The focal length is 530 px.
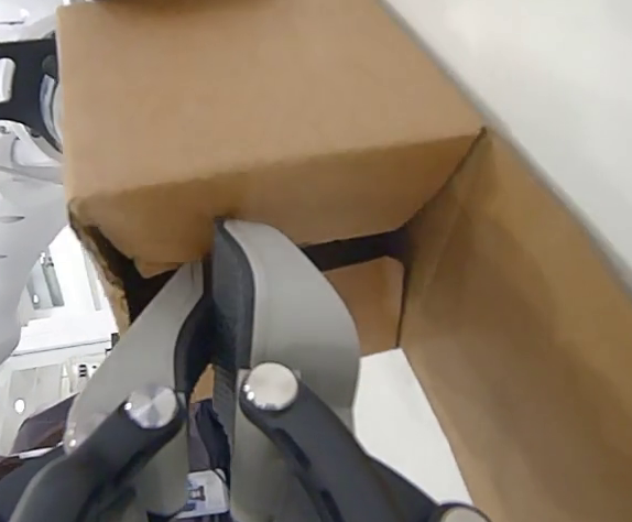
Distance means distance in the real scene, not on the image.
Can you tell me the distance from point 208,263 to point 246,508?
0.052m

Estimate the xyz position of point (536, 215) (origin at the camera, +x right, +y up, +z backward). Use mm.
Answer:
(37, 8, -97)

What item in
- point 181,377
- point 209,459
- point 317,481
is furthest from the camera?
point 209,459

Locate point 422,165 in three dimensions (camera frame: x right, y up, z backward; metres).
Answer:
(0.021, 0.020, -0.113)

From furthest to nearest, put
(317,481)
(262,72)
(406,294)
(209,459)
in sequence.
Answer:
(209,459) → (406,294) → (262,72) → (317,481)

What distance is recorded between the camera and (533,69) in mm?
89

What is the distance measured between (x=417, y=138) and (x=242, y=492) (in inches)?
2.89

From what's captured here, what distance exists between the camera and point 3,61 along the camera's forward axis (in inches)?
8.92

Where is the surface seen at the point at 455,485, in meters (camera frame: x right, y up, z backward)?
(0.037, -0.060, -0.147)

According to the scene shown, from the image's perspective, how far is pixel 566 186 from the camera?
3.47 inches

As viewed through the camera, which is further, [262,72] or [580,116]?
[262,72]

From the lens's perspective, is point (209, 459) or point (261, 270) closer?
point (261, 270)

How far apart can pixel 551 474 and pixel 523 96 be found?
0.227ft

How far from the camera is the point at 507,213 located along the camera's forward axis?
104 millimetres

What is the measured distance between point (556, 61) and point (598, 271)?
3.3 cm

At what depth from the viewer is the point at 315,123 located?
10.6 centimetres

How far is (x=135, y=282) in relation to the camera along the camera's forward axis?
12.0 centimetres

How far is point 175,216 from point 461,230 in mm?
61

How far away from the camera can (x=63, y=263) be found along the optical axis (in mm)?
5903

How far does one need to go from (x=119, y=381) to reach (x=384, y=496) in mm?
48

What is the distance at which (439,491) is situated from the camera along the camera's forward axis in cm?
15.6

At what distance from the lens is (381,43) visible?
0.123m
